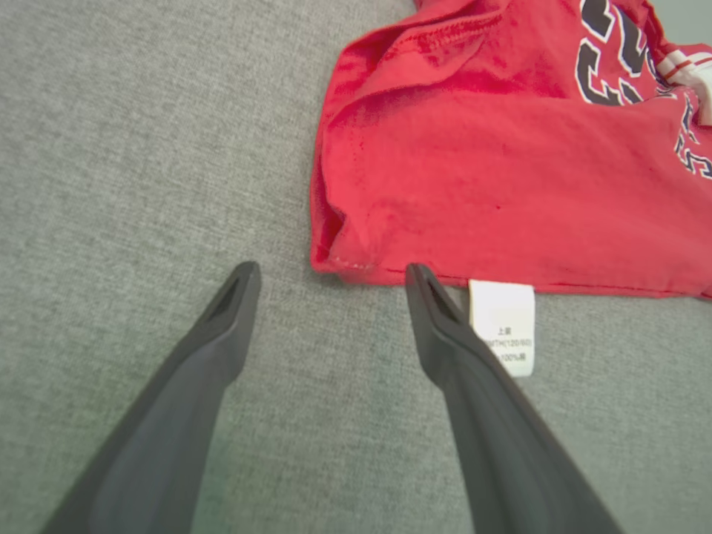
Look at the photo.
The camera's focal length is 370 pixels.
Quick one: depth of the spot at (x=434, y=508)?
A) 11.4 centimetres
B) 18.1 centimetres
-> A) 11.4 centimetres
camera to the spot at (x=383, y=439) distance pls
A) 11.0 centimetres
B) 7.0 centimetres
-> A) 11.0 centimetres
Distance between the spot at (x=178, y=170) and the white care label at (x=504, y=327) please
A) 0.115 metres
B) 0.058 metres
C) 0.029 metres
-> A) 0.115 metres
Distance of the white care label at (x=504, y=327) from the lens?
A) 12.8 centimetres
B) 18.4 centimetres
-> A) 12.8 centimetres
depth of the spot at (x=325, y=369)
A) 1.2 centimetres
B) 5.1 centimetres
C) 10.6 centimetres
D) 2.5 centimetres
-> C) 10.6 centimetres
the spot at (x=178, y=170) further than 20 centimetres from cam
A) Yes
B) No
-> B) No
